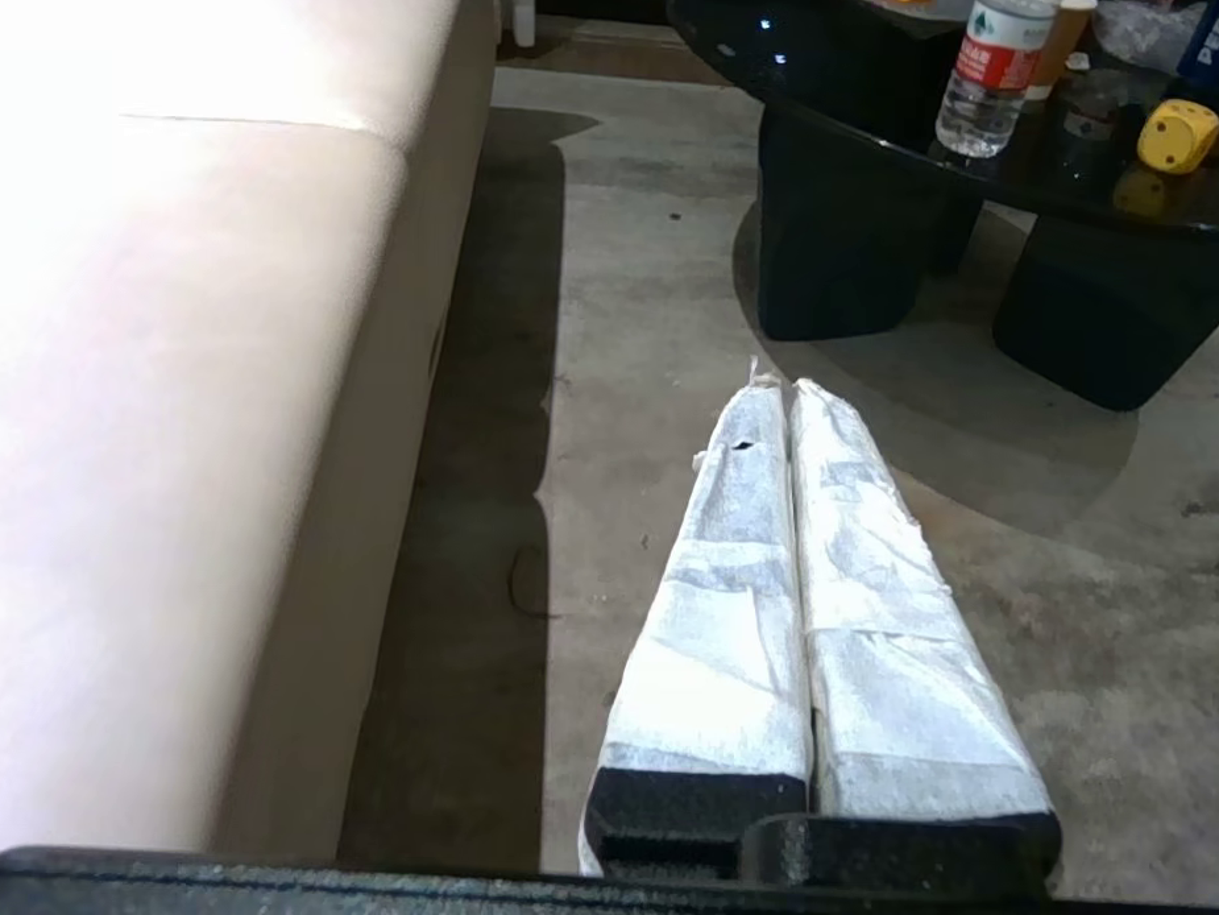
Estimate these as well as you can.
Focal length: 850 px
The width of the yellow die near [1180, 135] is 5.9 centimetres.
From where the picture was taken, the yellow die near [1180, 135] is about 74.7 centimetres away.
